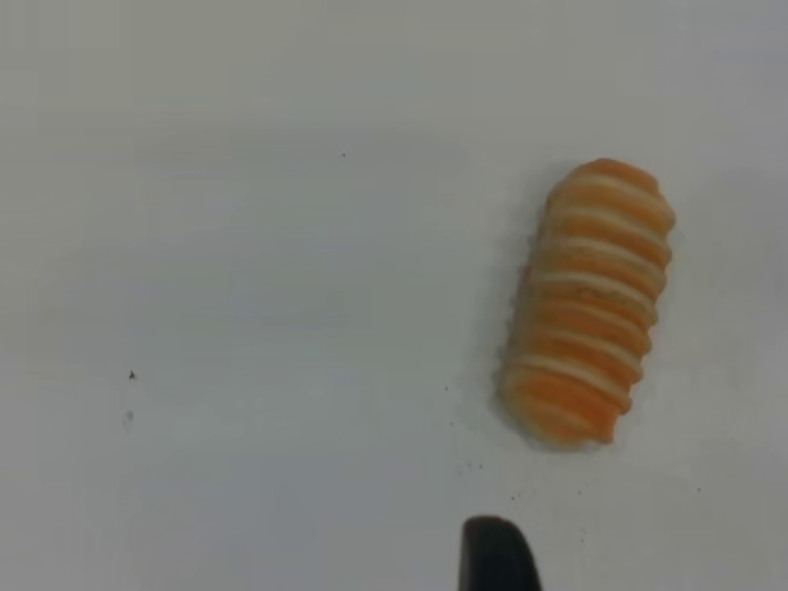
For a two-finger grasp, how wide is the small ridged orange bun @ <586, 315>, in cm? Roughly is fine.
The small ridged orange bun @ <586, 315>: about 6 cm.

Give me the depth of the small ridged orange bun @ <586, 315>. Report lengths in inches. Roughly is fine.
16 in from the camera.

